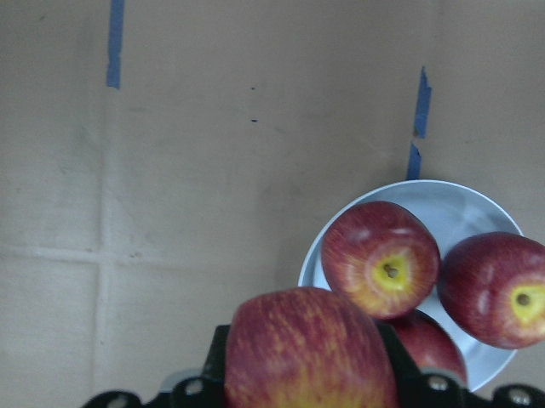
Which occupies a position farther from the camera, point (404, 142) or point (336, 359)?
point (404, 142)

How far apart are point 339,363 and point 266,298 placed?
1.48 inches

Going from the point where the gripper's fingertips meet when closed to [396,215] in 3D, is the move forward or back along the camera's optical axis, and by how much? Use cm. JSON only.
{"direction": "forward", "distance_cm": 9.3}

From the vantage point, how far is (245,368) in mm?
113

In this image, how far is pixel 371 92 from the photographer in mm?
299

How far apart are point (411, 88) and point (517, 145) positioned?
0.094m

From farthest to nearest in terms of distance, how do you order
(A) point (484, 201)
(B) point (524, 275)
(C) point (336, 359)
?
(A) point (484, 201), (B) point (524, 275), (C) point (336, 359)

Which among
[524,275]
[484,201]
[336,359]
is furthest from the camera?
[484,201]

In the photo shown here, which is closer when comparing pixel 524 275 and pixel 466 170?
pixel 524 275

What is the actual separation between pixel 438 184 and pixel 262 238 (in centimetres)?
13.7

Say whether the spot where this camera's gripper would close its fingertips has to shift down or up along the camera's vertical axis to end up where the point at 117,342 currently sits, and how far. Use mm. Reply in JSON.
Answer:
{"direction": "down", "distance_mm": 55}

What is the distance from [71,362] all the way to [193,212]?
0.528ft

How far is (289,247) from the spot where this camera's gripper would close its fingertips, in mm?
154

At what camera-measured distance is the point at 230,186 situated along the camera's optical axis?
30.6cm

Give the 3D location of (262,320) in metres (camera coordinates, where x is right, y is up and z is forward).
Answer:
(-0.004, -0.037, 0.125)

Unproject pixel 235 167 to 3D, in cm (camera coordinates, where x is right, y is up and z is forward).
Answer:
(-3.0, 2.8, 30.5)

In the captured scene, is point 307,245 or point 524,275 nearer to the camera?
point 524,275

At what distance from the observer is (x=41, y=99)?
0.976 feet

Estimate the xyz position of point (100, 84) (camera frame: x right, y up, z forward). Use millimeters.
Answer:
(-131, 90, 297)

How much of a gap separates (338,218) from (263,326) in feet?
0.502

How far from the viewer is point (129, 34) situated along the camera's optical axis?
0.293m

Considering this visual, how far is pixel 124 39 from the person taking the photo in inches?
11.53

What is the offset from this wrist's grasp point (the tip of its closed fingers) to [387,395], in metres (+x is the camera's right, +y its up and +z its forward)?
(0.020, 0.004, -0.049)

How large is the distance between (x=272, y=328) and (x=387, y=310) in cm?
14.8

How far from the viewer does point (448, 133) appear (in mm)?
303

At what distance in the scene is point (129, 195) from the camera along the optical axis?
1.006 ft

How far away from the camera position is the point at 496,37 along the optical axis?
0.295 meters
